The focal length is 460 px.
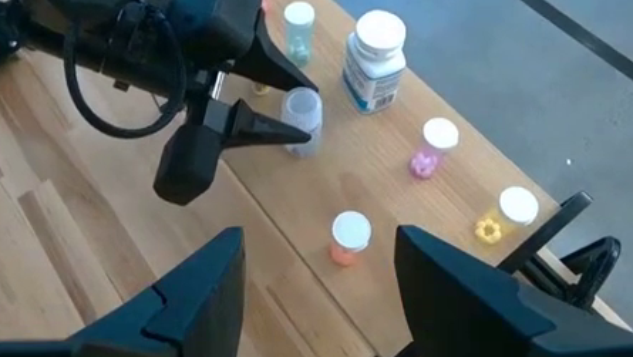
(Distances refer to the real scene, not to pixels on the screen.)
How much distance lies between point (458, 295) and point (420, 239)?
0.022m

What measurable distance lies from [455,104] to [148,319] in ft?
5.468

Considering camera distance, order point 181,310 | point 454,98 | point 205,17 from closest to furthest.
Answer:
1. point 181,310
2. point 205,17
3. point 454,98

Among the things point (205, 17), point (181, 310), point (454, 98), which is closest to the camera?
point (181, 310)

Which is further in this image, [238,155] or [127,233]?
[127,233]

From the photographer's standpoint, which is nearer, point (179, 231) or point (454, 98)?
point (179, 231)

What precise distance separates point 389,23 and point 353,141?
0.106m

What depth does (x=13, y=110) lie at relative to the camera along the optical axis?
0.586 meters

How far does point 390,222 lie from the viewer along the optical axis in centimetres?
38.8

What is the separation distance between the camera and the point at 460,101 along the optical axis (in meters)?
1.637

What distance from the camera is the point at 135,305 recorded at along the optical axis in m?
0.067

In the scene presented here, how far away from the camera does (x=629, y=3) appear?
186.2 centimetres

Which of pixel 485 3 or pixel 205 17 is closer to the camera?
pixel 205 17

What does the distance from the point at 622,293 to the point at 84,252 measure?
4.721 ft

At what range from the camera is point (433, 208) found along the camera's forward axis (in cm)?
39.5

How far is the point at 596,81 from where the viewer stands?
66.68 inches

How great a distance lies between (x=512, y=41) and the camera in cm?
176.1

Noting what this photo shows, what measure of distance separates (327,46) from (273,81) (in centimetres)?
12.9

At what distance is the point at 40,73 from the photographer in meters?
0.612

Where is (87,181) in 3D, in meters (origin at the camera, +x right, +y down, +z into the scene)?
(-0.282, 0.003, 0.548)

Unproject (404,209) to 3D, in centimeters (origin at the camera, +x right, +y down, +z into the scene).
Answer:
(7.3, 2.6, 39.3)

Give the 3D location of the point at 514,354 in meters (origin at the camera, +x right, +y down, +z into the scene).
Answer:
(0.026, 0.023, 0.064)

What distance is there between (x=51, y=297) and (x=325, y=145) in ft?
1.136
